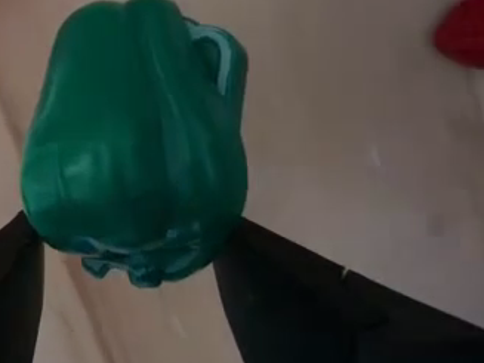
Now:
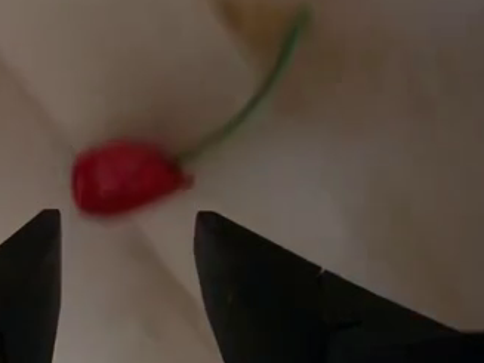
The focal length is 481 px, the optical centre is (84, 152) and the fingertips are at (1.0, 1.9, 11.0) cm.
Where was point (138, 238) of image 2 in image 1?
[472, 106]
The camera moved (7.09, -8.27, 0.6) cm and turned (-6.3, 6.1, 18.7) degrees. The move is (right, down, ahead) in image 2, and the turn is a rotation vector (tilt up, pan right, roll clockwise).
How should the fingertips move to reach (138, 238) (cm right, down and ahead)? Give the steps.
In image 1: (472, 106)
Lens distortion: small
Without the rotation = (472, 106) rotated by (6.3, -6.1, -18.7) degrees = (363, -52)
Shift in y = -52 - 238 = -290 px
Pixels from centre = -52 - 152 = -204 px
Depth = (focal length * move down - pixels from centre * move ahead) / shift = (481 * (-8.27) - (-204) * 0.6) / (-290) = (-3977.87 - (-122.4)) / (-290) = -3855.47 / (-290) = 13.3 cm
Right of the camera = (x - centre x) * depth / focal length = (138 - 84) * 13.3 / 481 = 1.5 cm
Down from the camera = (y - centre y) * depth / focal length = (238 - 152) * 13.3 / 481 = 2.4 cm
From the fingertips = (right, down, depth) - fingertips = (1.5, 2.4, 13.3) - (1.0, 1.9, 11.0) = (0.5, 0.5, 2.3) cm
Would closing now pinch that exact spot? no
